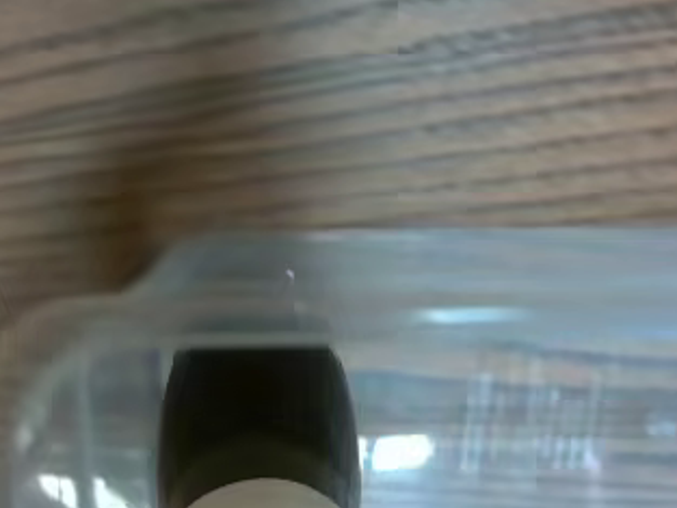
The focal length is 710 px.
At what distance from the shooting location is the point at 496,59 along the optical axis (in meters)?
0.188

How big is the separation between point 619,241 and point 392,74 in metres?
0.077

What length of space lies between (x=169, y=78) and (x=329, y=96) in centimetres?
4.1

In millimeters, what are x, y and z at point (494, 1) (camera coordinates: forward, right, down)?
(184, 38, -63)

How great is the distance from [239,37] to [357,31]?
0.030 meters

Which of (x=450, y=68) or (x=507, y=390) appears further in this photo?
(x=507, y=390)

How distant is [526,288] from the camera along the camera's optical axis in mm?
201

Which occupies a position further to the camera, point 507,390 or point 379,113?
point 507,390

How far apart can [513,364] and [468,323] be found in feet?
0.062

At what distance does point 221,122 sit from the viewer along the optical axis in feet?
0.604

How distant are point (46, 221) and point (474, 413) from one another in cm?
13.4

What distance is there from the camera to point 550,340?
0.206 metres

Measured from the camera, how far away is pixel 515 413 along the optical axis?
0.689 feet

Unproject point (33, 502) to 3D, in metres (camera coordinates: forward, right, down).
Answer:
(0.203, -0.094, 0.077)

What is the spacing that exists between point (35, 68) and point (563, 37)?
0.441 ft

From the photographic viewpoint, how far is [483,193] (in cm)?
19.5

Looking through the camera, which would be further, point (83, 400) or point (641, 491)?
point (641, 491)

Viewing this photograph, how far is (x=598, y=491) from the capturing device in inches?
8.60

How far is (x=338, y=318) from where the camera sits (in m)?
0.198

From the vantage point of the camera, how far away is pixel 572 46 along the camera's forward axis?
18.9 cm

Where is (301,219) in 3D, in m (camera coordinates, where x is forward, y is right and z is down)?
(0.192, -0.010, -0.009)
